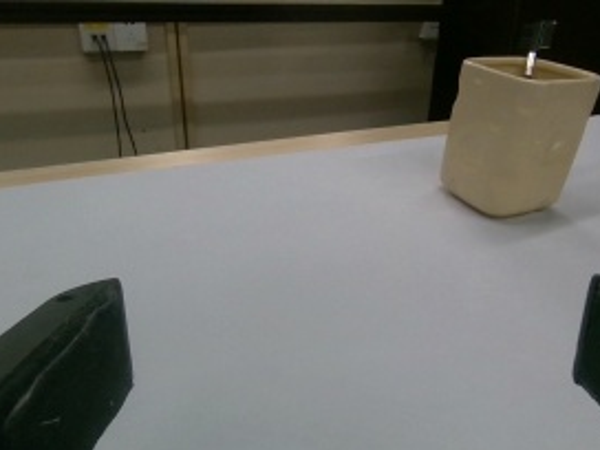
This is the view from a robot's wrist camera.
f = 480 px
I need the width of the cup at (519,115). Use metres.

Best guess: 0.097 metres.

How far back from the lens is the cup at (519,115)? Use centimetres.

33.7 centimetres.

